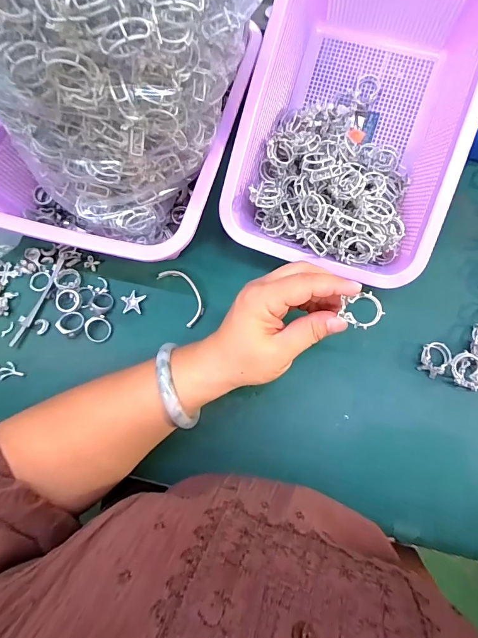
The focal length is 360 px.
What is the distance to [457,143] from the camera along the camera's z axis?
0.28m

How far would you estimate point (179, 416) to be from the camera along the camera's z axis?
28.0 cm

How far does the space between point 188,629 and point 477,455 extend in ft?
0.89

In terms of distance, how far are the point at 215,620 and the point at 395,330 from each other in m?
0.27

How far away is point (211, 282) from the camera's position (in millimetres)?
376

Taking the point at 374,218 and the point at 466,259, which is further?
the point at 466,259

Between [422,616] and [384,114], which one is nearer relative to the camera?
[422,616]

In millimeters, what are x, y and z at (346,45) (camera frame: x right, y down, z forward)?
(112, -286, 344)

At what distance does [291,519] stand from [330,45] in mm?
434

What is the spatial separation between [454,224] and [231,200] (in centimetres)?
25.1

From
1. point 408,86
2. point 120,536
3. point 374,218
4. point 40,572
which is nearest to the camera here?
point 40,572

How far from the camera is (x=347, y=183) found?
0.32 metres

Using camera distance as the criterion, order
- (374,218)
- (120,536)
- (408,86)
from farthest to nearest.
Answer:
1. (408,86)
2. (374,218)
3. (120,536)

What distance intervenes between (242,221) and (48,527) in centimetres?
27.7

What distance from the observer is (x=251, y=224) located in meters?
0.36

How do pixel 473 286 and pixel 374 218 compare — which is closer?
pixel 374 218

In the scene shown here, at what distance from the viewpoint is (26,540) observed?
243mm

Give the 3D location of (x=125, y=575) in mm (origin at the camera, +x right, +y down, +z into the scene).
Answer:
(-57, 128, 205)

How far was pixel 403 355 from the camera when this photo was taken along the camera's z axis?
0.35 metres

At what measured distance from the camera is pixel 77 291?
1.243 ft

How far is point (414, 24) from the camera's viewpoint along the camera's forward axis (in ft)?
1.01

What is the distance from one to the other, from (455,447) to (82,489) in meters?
0.31

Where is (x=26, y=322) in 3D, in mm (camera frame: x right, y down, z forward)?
(-208, 0, 374)
